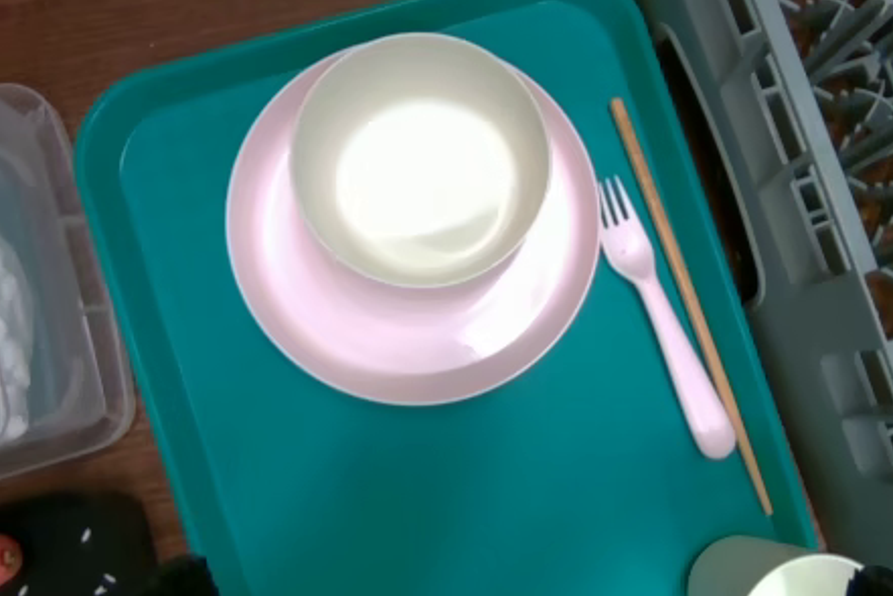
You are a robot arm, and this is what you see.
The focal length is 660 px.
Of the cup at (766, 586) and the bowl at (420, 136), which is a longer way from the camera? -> The bowl.
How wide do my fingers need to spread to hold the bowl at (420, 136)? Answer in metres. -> 0.12 m.
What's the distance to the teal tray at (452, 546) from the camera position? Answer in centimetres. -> 34 cm.
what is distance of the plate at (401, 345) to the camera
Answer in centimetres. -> 34 cm.
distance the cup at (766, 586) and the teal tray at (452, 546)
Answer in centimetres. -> 16 cm.
